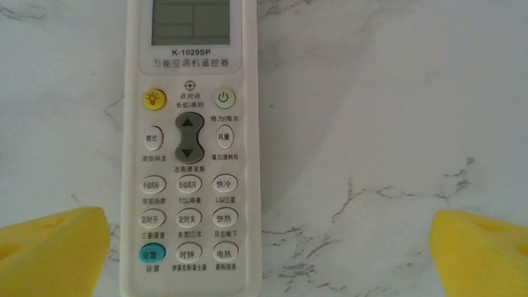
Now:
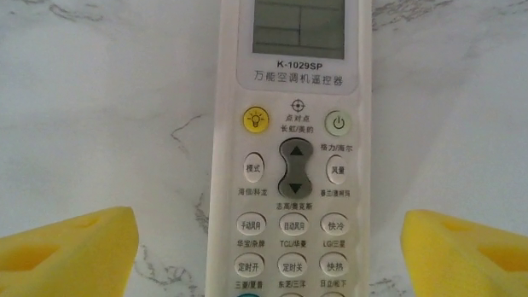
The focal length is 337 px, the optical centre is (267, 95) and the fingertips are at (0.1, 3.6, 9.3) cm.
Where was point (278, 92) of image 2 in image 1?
[173, 76]
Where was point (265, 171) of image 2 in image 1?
[164, 141]
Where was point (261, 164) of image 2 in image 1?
[159, 135]
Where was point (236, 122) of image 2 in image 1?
[139, 102]
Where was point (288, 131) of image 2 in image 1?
[182, 107]
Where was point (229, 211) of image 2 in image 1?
[135, 175]
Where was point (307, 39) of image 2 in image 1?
[199, 30]
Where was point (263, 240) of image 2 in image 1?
[163, 198]
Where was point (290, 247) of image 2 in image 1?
[187, 203]
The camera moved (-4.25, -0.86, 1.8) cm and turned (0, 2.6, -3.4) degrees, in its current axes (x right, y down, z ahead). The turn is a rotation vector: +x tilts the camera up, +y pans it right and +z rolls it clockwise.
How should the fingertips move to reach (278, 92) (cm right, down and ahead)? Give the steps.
In image 1: (173, 76)
Lens distortion: small
Corrected for the turn = (173, 76) rotated by (0, -2.6, 3.4) degrees = (158, 70)
Shift in x = 158 − 278 = -120 px
Pixels from centre = 158 − 267 = -109 px
Depth = (focal length × move right − pixels from centre × move ahead) ÷ shift = (337 × (-4.25) − (-109) × 1.8) ÷ (-120) = (-1432.25 − (-196.2)) ÷ (-120) = -1236.05 ÷ (-120) = 10.3 cm
Right of the camera = (x − centre x) × depth ÷ focal length = (278 − 267) × 10.3 ÷ 337 = 0.3 cm
Down from the camera = (y − centre y) × depth ÷ focal length = (92 − 95) × 10.3 ÷ 337 = -0.1 cm
From the fingertips = (right, down, depth) − fingertips = (0.3, -0.1, 10.3) − (0.1, 3.6, 9.3) = (0.2, -3.7, 1.0) cm
Between the fingers? no
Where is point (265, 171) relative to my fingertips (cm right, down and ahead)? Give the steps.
In image 1: (164, 141)
Lens distortion: small
Corrected for the turn = (164, 141) rotated by (0, -2.6, 3.4) degrees = (144, 135)
Shift in x = 144 − 265 = -121 px
Pixels from centre = 144 − 267 = -123 px
Depth = (focal length × move right − pixels from centre × move ahead) ÷ shift = (337 × (-4.25) − (-123) × 1.8) ÷ (-121) = (-1432.25 − (-221.4)) ÷ (-121) = -1210.85 ÷ (-121) = 10.0 cm
Right of the camera = (x − centre x) × depth ÷ focal length = (265 − 267) × 10.0 ÷ 337 = -0.1 cm
Down from the camera = (y − centre y) × depth ÷ focal length = (171 − 95) × 10.0 ÷ 337 = 2.3 cm
From the fingertips = (right, down, depth) − fingertips = (-0.1, 2.3, 10.0) − (0.1, 3.6, 9.3) = (-0.2, -1.3, 0.7) cm
Between the fingers? maybe
